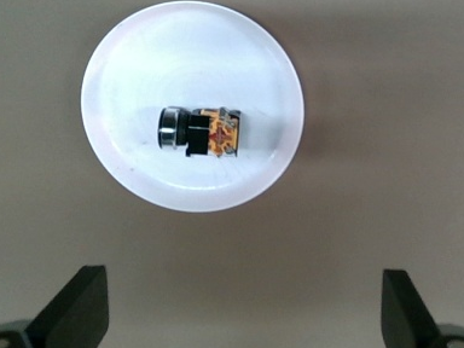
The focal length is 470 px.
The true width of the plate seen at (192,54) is 18.5 cm.
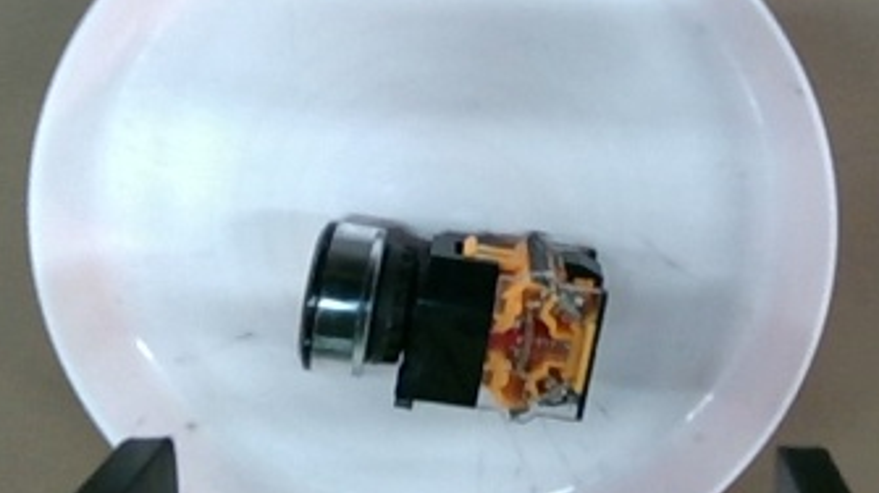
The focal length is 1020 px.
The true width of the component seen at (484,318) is 3.9 cm.
